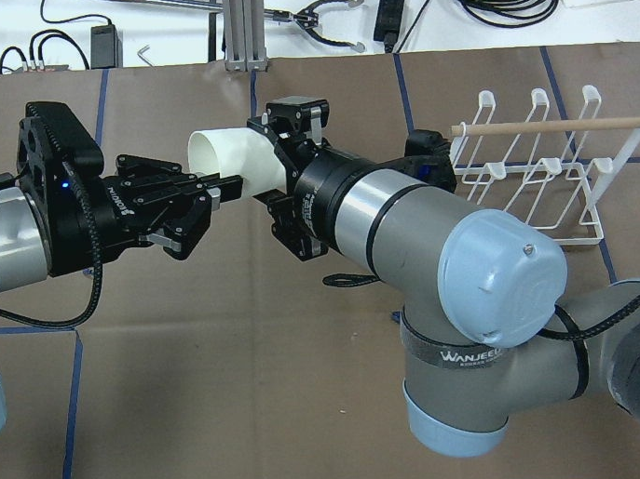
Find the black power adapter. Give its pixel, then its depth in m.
(391, 8), 1.207 m
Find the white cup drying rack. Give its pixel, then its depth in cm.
(584, 195), 92.6 cm
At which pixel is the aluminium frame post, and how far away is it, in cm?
(244, 47), 102.8 cm
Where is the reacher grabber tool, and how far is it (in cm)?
(308, 14), 121.6 cm
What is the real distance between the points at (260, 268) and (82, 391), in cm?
29.5
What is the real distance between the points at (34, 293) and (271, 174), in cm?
47.2
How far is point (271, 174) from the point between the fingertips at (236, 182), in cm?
3.3
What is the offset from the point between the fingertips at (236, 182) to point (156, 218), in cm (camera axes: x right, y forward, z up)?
-6.3, -6.2, -4.3
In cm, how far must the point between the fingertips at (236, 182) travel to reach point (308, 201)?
10.2
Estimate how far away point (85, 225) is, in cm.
49.4
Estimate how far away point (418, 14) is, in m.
1.22
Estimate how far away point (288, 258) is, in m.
0.92
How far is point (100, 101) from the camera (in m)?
1.06
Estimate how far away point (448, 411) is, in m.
0.47
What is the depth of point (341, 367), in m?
0.85
